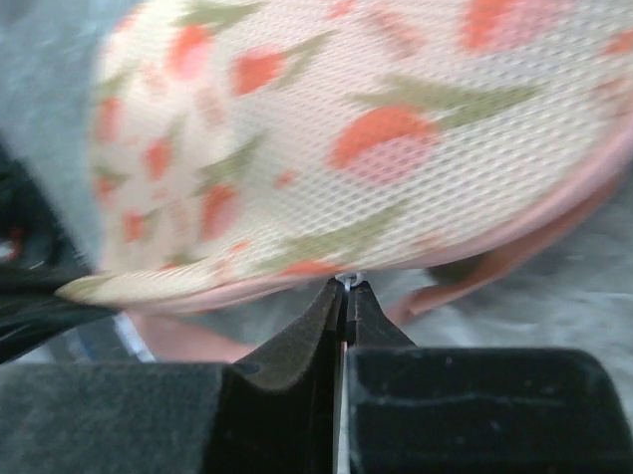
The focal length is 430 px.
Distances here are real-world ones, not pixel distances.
Operator: How far are point <478, 217> and point <384, 206> from each other?
Robot: The segment joining point <478, 217> and point <384, 206> has a length of 3.0 centimeters.
Operator: How far are point <132, 61> and point <467, 319> from each other?
Robot: The segment joining point <132, 61> and point <467, 319> has a length of 20.2 centimeters.
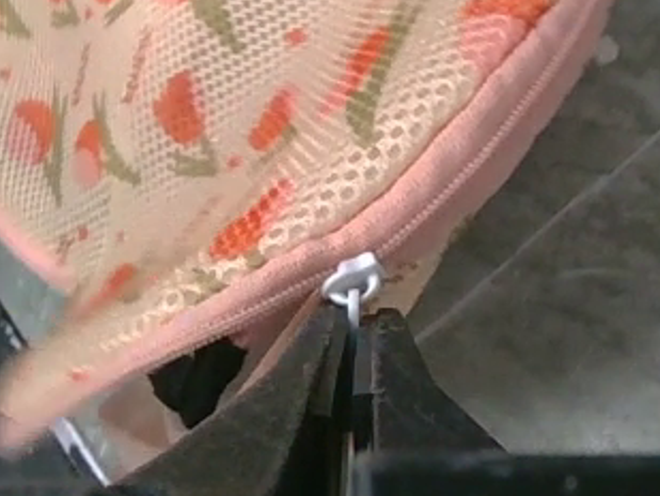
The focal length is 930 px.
Operator: How far are point <221, 82> and point <342, 287> from each other?
Robot: The segment joining point <221, 82> and point <342, 287> has a length of 12.6 centimeters.
Operator: How far are point <614, 18> and point <511, 432> from each other?
Robot: The segment joining point <614, 18> and point <511, 432> has a length of 11.0 centimeters.
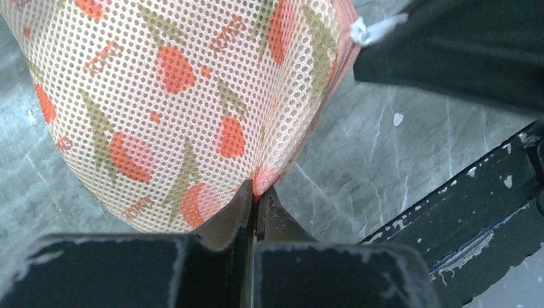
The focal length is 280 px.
Operator: How far are point <169, 221> and point <144, 83> from each other?
Robot: The segment joining point <169, 221> and point <144, 83> has a length of 7.5 centimeters.
Operator: How far are point <297, 99> and point <171, 103> from each other?
Robot: The segment joining point <297, 99> and point <171, 103> has a length of 6.9 centimeters.
